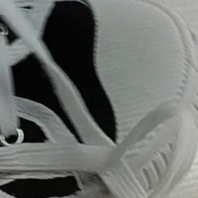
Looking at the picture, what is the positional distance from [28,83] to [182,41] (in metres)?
0.061

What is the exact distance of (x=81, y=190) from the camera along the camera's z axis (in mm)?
105

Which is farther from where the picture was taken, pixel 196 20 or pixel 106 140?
pixel 196 20

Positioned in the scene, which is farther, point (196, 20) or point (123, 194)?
point (196, 20)

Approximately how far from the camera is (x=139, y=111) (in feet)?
0.356

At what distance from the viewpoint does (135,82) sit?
112 mm

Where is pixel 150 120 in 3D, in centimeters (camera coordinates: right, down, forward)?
(1.8, 0.8, 10.9)

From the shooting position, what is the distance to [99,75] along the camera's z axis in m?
0.114

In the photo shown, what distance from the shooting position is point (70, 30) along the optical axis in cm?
12.0

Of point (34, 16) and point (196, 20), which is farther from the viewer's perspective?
point (196, 20)

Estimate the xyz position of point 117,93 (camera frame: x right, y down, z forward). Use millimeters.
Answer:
(7, -2, 111)

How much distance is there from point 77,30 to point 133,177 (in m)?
0.060

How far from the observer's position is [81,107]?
0.358 feet

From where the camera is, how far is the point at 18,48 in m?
0.114

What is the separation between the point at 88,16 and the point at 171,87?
0.144 feet

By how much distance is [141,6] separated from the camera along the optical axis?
0.406 feet
